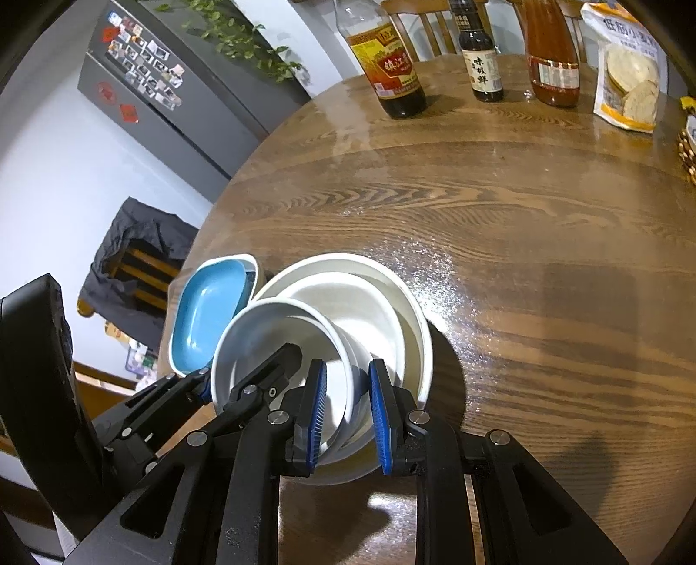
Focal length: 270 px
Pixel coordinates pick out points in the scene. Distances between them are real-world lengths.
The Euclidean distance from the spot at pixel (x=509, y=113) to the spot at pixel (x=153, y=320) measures 106.5 centimetres.
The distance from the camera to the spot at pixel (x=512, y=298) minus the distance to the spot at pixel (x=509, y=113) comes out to -6.2 centimetres.
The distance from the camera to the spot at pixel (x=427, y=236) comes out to 21.4 centimetres.
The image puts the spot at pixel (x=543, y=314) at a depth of 14.7 centimetres.
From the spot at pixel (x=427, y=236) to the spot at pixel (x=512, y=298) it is 8.8 centimetres.
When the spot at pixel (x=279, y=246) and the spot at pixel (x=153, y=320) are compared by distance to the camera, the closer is the spot at pixel (x=279, y=246).
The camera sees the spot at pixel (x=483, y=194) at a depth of 20.3 centimetres.
